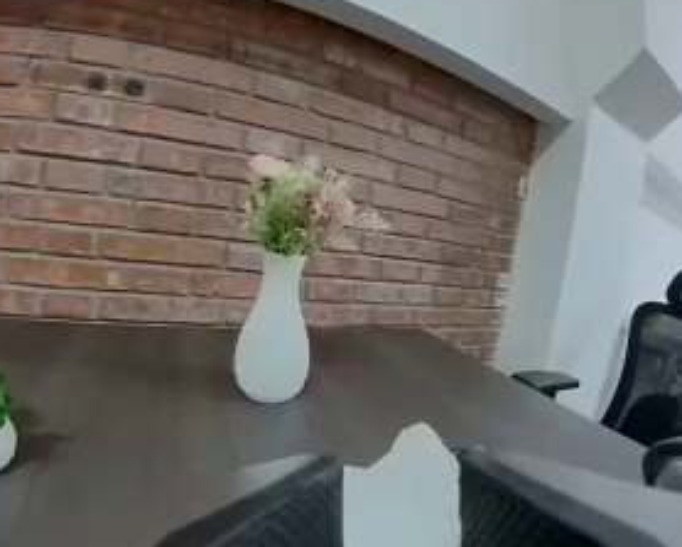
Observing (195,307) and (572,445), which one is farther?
(195,307)

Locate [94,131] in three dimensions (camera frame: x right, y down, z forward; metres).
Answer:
(-0.456, -0.257, 0.613)

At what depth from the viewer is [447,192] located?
944mm

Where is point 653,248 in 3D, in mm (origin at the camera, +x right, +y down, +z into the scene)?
(1729, -149, 1622)

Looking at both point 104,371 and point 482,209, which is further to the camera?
point 482,209

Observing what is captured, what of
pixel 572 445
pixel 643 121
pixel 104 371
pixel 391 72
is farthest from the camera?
pixel 643 121

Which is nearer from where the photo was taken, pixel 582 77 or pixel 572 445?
pixel 572 445

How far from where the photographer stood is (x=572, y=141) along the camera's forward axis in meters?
0.91

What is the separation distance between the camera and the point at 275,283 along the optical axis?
489mm

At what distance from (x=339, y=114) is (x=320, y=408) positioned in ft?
2.02

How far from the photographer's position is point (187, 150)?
0.69 meters

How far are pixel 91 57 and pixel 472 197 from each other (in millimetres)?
938

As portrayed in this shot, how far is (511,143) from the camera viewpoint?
1007 millimetres

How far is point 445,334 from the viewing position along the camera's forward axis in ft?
3.38

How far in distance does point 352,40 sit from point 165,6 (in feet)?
1.29

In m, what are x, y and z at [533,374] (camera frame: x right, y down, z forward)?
(0.450, 0.241, 0.781)

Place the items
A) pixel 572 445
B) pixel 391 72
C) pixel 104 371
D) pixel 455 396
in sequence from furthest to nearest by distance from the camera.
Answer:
pixel 391 72
pixel 455 396
pixel 104 371
pixel 572 445

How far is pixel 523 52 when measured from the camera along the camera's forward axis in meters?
0.80

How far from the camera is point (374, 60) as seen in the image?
0.79 metres

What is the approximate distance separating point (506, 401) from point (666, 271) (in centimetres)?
208.7

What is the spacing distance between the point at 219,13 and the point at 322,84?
25.6 centimetres

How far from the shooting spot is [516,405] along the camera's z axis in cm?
55.7

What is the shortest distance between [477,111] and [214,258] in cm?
77.7
